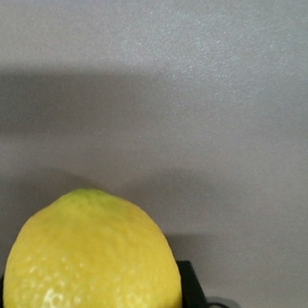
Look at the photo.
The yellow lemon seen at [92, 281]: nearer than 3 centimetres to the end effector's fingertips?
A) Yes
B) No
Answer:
B)
